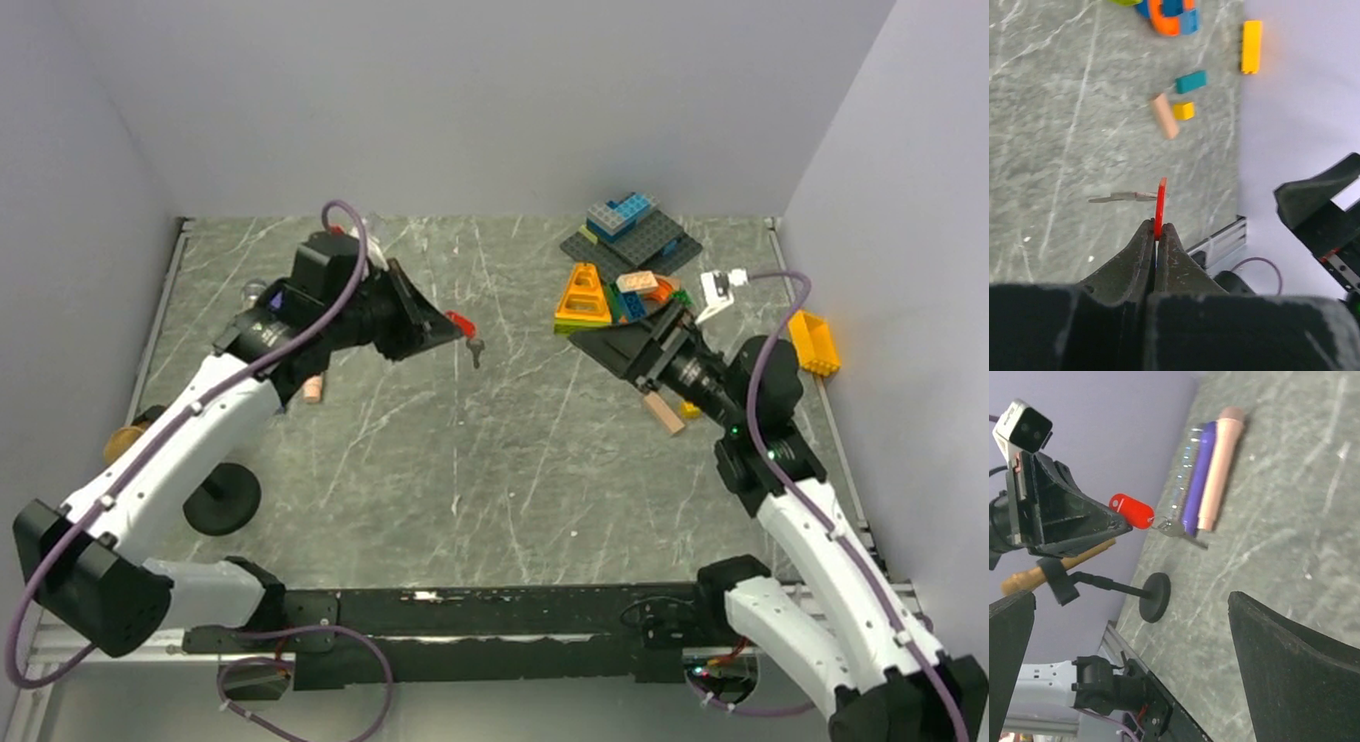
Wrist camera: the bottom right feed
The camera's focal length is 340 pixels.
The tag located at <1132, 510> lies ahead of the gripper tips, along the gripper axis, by 13.9 cm.
